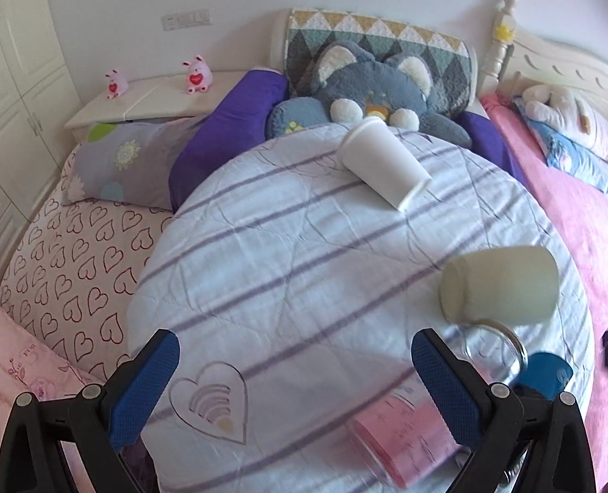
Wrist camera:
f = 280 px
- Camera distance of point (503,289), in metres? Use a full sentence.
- The range from the camera to point (503,289) is 0.184 m.
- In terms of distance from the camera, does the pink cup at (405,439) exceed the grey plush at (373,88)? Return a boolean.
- false
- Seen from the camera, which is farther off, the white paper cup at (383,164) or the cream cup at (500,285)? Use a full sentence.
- From the camera's viewpoint, the farther of the white paper cup at (383,164) and the cream cup at (500,285) is the white paper cup.
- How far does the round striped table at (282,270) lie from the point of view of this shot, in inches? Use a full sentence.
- The distance from the camera to the round striped table at (282,270) is 10.0 in.
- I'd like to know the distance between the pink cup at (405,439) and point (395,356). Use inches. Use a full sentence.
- The straight-line distance between the pink cup at (405,439) and point (395,356) is 3.6 in.
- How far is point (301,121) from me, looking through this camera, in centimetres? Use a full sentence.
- The distance between the lens and point (301,121) is 76.6 cm.
